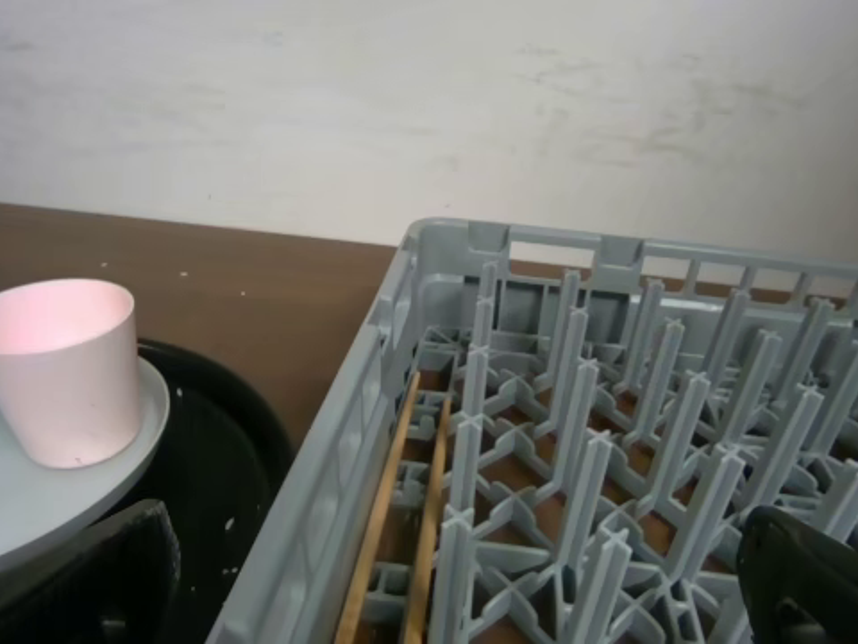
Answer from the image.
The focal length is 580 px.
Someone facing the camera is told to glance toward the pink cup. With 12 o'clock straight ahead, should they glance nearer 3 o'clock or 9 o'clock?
3 o'clock
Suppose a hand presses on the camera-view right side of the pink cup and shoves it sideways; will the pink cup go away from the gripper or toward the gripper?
away from the gripper
